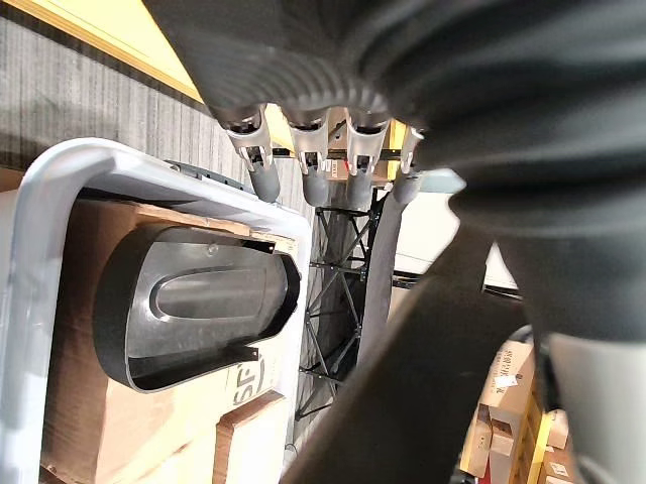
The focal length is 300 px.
Question: What's the depth to point x=395, y=381, in metres? Just the number.
Answer: 0.110

Question: need distance point x=521, y=239 to point x=545, y=224
(in metres) Just the number.
Answer: 0.006

Question: What distance separates point x=545, y=224 from the camera, in metres? Just the number.
Answer: 0.057

Question: Tell me: point x=493, y=220 or point x=355, y=203, which is nearer the camera?
Answer: point x=493, y=220

Question: What's the camera's distance to point x=611, y=324, in metres? Just the number.
Answer: 0.061

Question: Distance between point x=611, y=324 and point x=395, y=381 please
(in metres) Just the number.
Answer: 0.068

